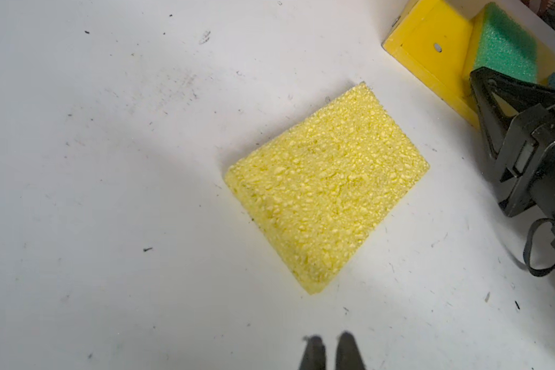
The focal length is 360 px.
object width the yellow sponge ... 74 mm
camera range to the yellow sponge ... 209 mm
